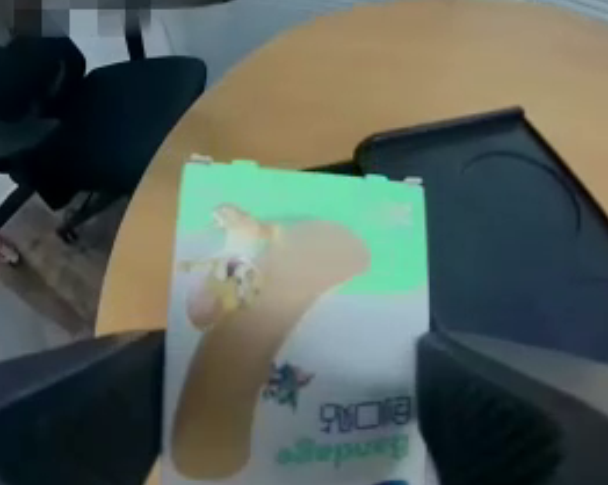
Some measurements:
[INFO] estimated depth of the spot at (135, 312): 25 cm
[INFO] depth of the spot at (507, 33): 44 cm
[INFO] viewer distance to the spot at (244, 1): 93 cm
